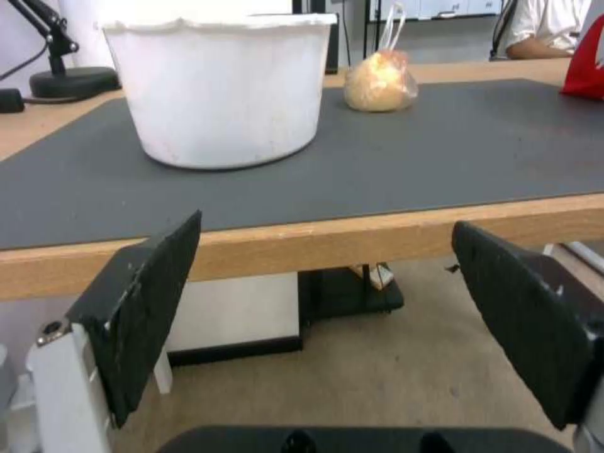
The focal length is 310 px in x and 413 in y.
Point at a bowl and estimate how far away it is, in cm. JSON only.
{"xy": [219, 89], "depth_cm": 25.6}
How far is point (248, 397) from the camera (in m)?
1.036
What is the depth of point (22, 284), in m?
0.225
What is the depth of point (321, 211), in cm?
24.7
